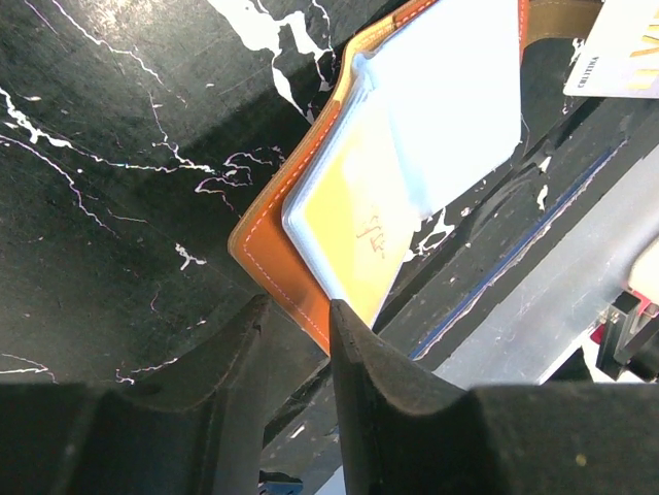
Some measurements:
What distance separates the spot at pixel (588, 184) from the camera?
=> 35.7 centimeters.
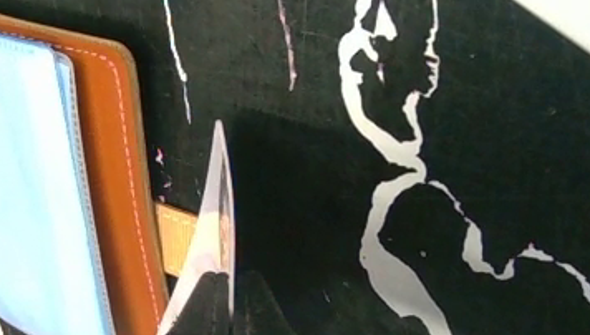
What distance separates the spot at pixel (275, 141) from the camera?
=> 15.5 centimeters.
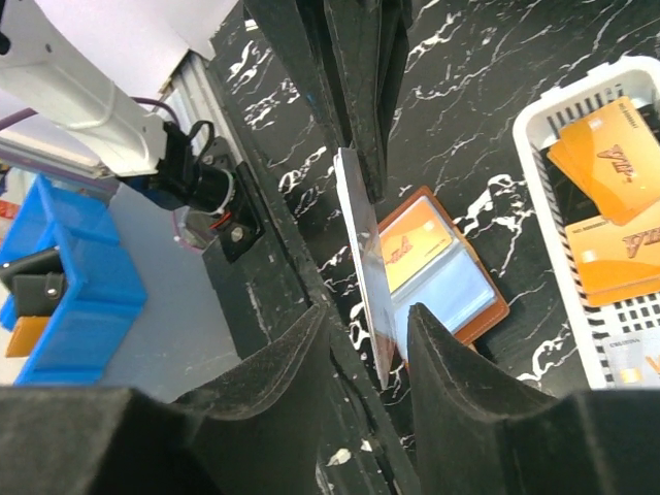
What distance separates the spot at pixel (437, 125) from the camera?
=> 43.9 centimeters.
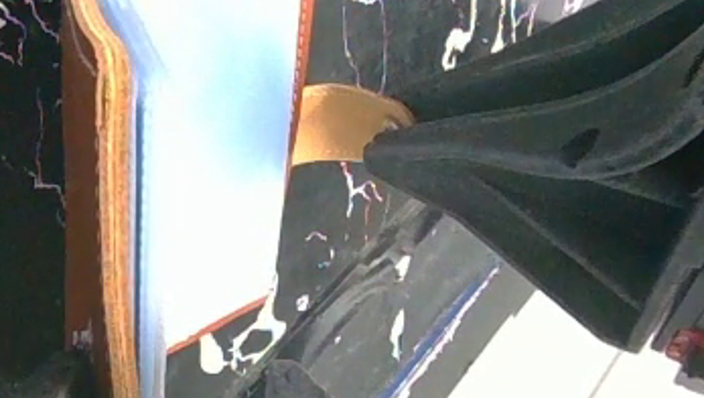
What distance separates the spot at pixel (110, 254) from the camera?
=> 11.8 centimeters.
